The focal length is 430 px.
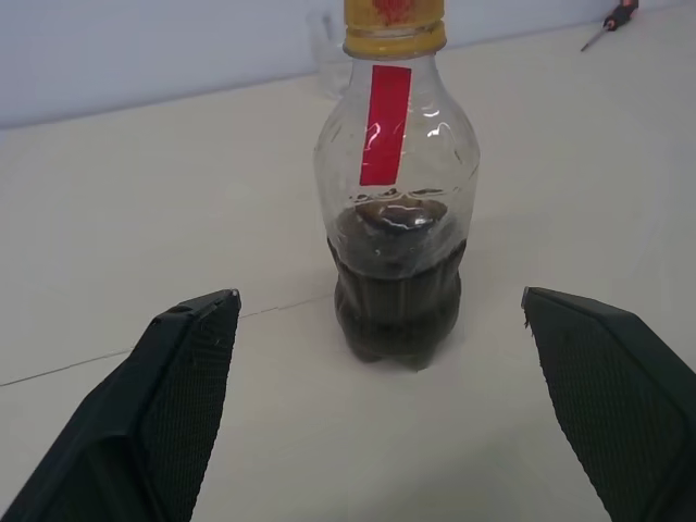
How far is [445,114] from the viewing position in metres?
0.14

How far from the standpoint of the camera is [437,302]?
7.44 inches

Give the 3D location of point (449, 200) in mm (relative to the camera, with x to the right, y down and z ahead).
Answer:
(37, -23, 156)

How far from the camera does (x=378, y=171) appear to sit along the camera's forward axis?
0.483 feet

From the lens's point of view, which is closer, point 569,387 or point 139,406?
point 139,406

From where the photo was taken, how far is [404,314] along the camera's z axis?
0.609 ft

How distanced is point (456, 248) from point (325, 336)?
0.280ft

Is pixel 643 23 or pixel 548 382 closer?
pixel 548 382

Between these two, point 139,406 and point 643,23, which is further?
point 643,23

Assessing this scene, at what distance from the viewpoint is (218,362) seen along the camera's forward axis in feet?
0.28

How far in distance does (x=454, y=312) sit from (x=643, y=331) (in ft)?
0.44

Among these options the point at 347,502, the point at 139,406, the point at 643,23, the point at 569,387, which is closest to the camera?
the point at 139,406

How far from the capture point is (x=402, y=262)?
0.544 ft

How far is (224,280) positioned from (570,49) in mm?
501

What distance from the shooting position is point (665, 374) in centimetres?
6.3

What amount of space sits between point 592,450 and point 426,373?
12.8 cm

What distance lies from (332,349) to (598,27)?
1.963 feet

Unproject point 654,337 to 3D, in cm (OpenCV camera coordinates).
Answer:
(5.0, 1.2, 7.0)

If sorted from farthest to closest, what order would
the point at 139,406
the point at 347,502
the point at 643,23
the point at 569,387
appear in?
1. the point at 643,23
2. the point at 347,502
3. the point at 569,387
4. the point at 139,406

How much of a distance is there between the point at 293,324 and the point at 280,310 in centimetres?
1.4

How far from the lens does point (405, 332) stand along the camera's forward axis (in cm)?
19.3

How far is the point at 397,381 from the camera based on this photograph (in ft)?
0.66

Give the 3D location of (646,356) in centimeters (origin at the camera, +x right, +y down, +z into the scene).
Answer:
(4.7, 1.5, 6.6)
